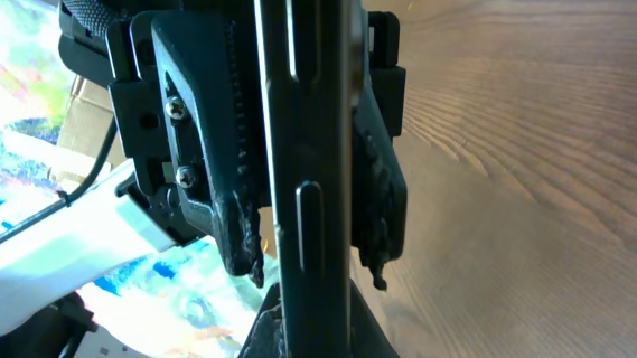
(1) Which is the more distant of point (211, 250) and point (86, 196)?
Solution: point (211, 250)
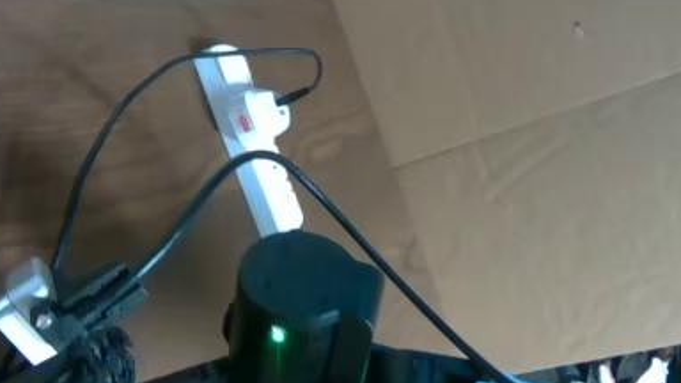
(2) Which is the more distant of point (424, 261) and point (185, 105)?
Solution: point (424, 261)
